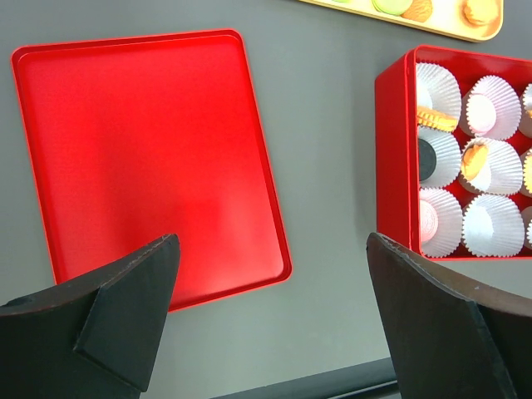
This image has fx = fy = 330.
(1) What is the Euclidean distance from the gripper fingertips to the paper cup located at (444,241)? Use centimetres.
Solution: 25.6
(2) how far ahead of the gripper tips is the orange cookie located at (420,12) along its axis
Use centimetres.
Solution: 31.7
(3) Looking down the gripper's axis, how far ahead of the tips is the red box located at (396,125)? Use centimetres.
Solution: 17.8
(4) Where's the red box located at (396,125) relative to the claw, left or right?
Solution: right
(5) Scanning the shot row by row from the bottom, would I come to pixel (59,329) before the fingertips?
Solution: yes
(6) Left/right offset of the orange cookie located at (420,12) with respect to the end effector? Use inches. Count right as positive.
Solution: 6.5
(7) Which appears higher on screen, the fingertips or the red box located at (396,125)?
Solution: the red box located at (396,125)
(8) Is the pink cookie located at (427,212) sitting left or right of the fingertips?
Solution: right
